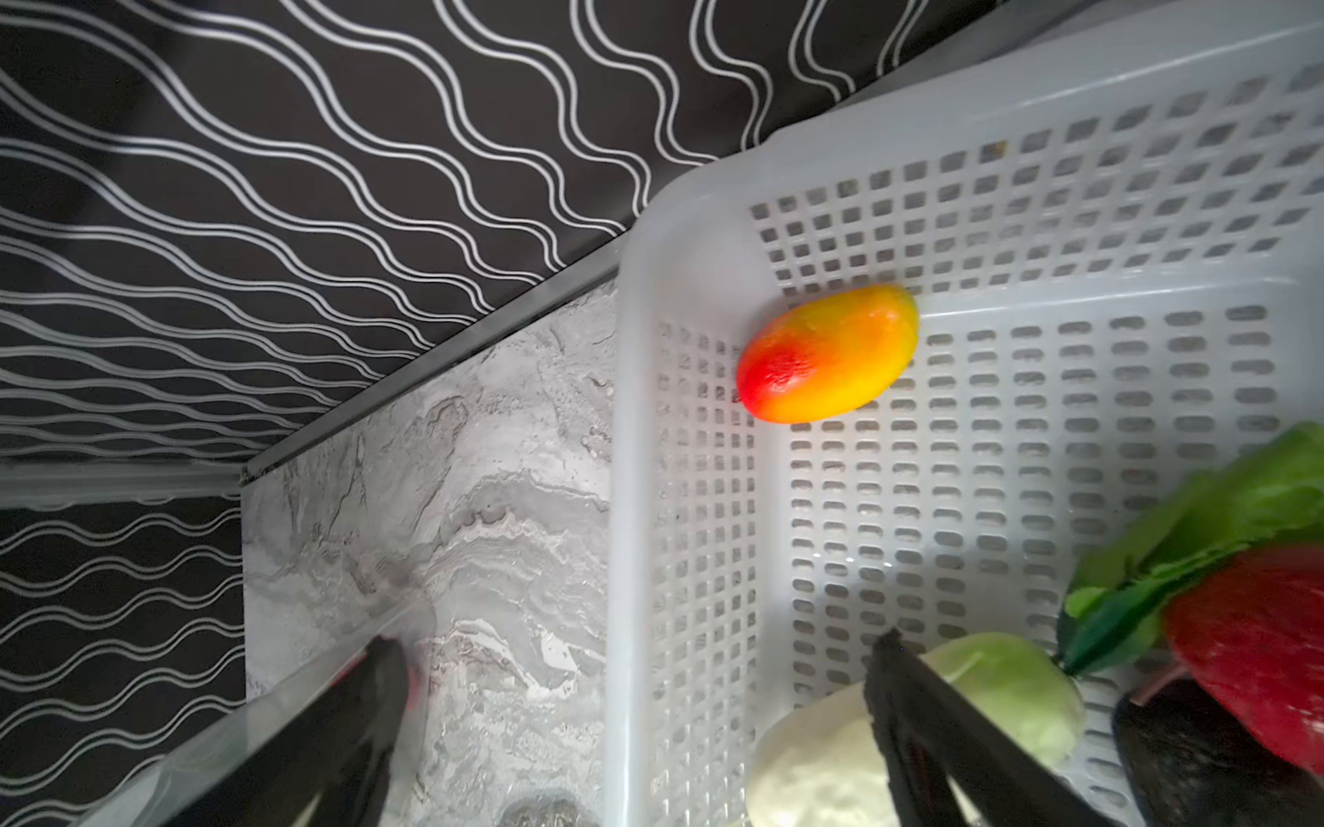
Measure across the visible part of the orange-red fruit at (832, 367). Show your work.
Actual size: about 4.8 cm
Edges: (813, 301), (846, 412)
Size in the image = sqrt((846 - 813)^2 + (412 - 301)^2) = 116 px
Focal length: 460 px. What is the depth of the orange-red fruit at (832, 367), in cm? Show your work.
Distance = focal length * actual size / size in the image = 460 * 4.8 / 116 = 19.0 cm
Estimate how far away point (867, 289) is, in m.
0.20
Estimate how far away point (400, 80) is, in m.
0.22
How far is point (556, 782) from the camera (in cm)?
30.9
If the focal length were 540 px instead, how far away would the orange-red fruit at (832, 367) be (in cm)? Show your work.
Distance = focal length * actual size / size in the image = 540 * 4.8 / 116 = 22.3 cm
